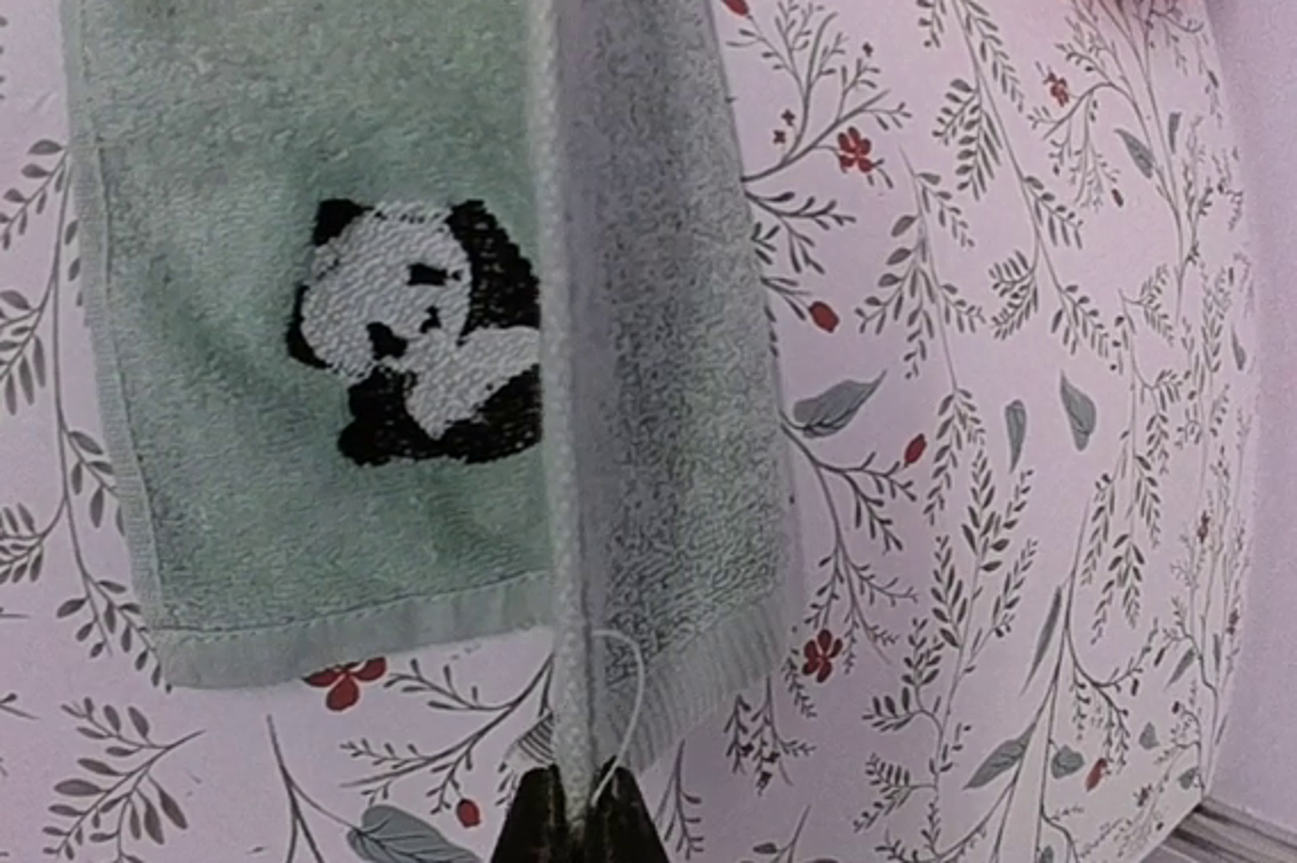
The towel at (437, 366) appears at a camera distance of 6.3 inches.
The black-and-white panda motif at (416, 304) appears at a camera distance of 6.2 inches.
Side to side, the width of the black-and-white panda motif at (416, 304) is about 2.0 inches.
